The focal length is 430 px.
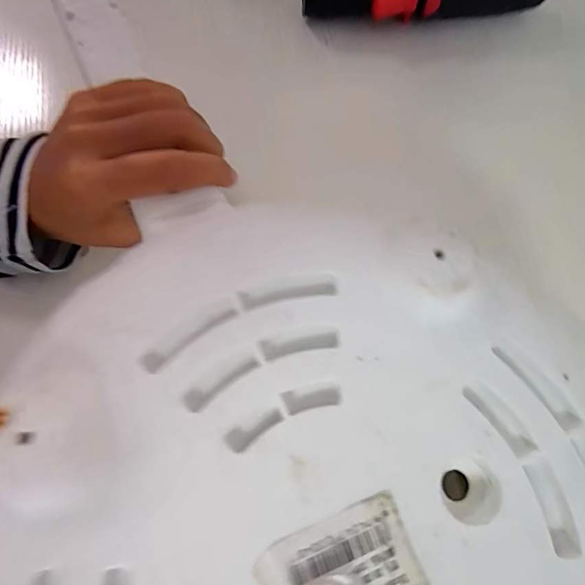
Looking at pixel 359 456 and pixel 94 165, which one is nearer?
pixel 359 456

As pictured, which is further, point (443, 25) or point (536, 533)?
point (443, 25)

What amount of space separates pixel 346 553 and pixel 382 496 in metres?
0.014

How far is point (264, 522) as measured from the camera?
0.316 feet

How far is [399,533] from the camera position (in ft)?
0.325

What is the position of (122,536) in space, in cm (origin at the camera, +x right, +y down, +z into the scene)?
(-3.6, 5.1, 9.2)

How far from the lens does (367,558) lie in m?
0.096

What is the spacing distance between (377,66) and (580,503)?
31.7cm

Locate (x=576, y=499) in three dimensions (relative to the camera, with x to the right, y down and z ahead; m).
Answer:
(0.066, 0.048, 0.104)

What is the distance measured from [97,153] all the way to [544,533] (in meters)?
0.194

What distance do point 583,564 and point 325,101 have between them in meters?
0.320

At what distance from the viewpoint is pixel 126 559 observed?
92 millimetres

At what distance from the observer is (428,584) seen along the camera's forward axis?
9.6cm

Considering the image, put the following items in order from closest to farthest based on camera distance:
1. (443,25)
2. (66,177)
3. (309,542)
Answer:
(309,542), (66,177), (443,25)

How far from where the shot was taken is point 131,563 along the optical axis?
92 millimetres

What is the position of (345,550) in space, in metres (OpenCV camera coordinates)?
(0.011, 0.056, 0.096)

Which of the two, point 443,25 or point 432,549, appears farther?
point 443,25

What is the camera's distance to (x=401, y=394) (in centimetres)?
10.8

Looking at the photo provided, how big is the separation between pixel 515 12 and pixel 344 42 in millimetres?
141

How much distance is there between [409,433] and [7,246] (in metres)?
0.209

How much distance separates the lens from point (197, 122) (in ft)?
0.638

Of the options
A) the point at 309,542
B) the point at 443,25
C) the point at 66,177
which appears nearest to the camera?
the point at 309,542

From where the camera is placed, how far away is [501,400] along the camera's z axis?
110 mm
